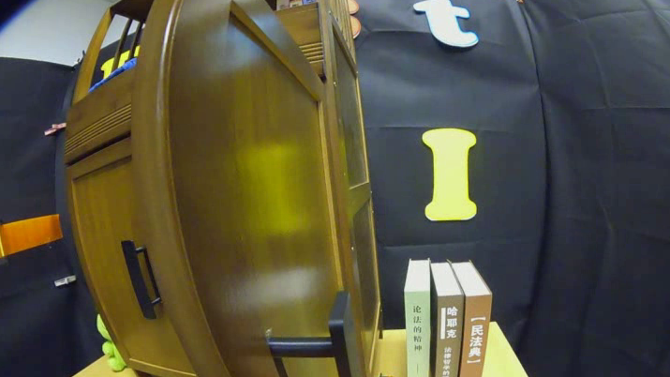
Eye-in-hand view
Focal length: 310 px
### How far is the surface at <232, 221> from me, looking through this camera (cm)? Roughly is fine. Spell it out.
Twelve centimetres

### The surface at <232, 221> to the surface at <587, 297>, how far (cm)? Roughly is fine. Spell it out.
Ninety-eight centimetres

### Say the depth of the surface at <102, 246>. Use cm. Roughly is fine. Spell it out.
Forty-two centimetres

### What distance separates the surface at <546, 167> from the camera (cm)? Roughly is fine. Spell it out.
Eighty-two centimetres

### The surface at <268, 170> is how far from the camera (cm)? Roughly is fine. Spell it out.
Seventeen centimetres

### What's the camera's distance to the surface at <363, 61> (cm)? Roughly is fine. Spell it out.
Eighty-seven centimetres

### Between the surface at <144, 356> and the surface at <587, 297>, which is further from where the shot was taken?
The surface at <587, 297>

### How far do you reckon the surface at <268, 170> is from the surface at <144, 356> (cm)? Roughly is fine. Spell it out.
Sixty-one centimetres

